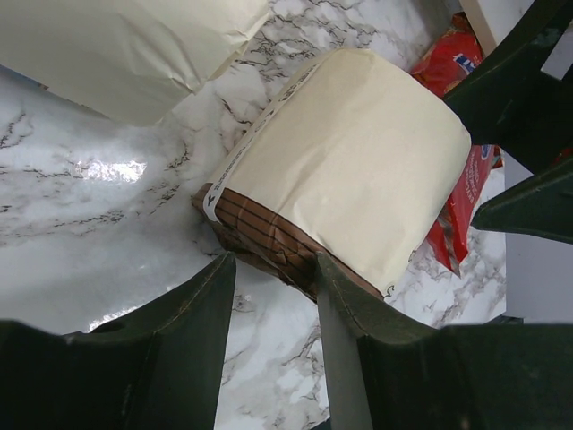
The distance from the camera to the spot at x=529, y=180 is 151 millimeters.
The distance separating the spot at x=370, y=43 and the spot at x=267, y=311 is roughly 269 millimeters.
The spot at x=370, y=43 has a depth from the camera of 338 millimeters.
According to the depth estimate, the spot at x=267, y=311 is 249 millimeters from the camera.
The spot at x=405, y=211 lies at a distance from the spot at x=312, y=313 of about 151 millimeters.
